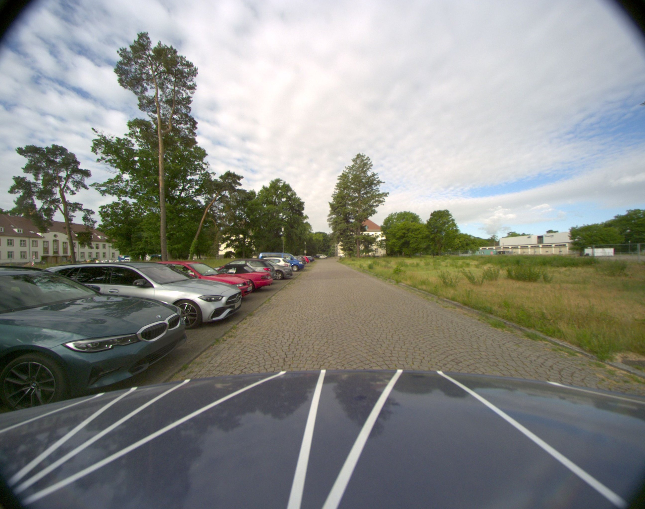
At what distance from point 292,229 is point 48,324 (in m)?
69.8

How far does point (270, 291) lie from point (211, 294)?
18.1 ft

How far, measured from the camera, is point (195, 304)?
4.90 m

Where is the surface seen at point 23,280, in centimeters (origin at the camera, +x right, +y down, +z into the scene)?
(-456, 35, 344)

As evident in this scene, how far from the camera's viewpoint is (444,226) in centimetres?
4977

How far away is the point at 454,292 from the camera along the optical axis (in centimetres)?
885

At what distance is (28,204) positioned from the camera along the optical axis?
36.2 meters

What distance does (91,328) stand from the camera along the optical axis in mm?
2748

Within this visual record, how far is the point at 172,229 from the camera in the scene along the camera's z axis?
42.5 metres

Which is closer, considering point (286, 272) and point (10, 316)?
point (10, 316)

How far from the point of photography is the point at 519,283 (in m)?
10.7

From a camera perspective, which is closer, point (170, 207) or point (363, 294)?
point (363, 294)

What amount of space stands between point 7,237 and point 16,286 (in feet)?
370

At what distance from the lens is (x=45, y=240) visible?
78.1 meters

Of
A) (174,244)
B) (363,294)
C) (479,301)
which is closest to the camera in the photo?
(479,301)

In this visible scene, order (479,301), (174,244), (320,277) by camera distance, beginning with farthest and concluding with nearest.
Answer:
(174,244)
(320,277)
(479,301)

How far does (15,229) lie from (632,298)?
412ft

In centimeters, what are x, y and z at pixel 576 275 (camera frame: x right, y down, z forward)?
(1482, 107, 1328)

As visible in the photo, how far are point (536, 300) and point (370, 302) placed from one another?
5335 millimetres

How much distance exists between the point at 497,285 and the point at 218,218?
49438mm

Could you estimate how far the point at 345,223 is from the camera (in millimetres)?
64980

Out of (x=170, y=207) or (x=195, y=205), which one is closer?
(x=170, y=207)

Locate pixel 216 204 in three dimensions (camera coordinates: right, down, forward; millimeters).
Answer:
(-22877, -11256, 48506)
